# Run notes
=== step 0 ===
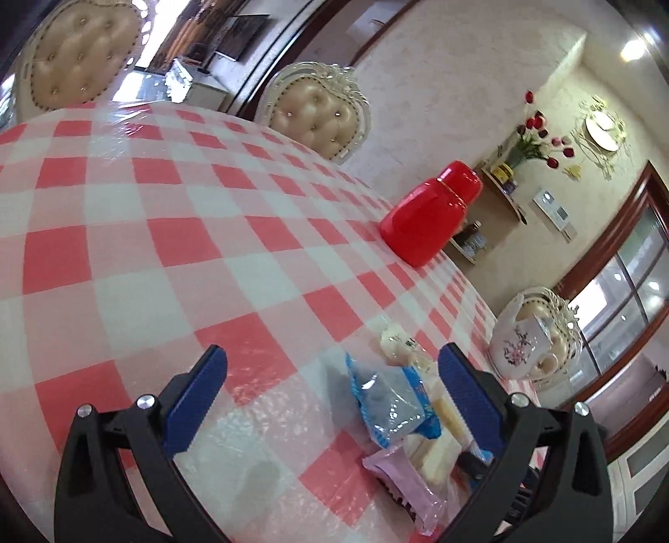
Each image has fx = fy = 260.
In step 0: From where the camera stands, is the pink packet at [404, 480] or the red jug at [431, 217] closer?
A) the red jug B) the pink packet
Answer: B)
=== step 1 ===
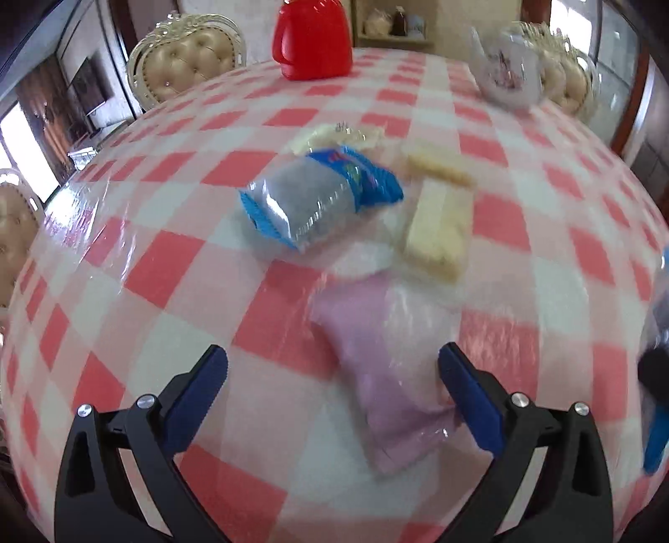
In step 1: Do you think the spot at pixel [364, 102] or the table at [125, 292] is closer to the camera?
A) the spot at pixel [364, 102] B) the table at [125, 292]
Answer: B)
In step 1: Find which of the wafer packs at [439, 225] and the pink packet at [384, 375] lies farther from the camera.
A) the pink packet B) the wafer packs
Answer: B)
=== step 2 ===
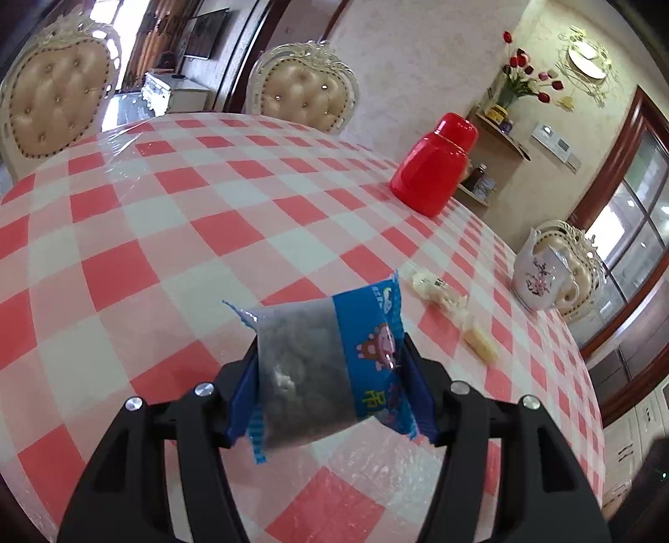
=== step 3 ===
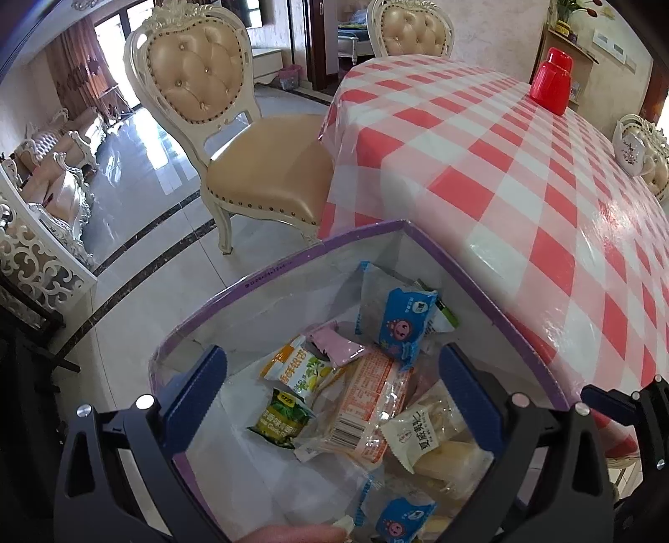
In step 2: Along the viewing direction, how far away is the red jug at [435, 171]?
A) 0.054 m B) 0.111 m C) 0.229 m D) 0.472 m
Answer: D)
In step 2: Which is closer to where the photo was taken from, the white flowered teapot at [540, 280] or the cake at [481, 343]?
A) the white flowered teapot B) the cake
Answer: B)
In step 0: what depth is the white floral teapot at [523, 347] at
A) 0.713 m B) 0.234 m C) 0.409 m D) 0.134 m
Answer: C)
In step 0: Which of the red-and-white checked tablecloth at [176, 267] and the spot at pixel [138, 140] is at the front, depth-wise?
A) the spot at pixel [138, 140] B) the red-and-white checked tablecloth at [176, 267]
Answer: B)
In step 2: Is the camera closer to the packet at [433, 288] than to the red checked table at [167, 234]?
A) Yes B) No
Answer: B)
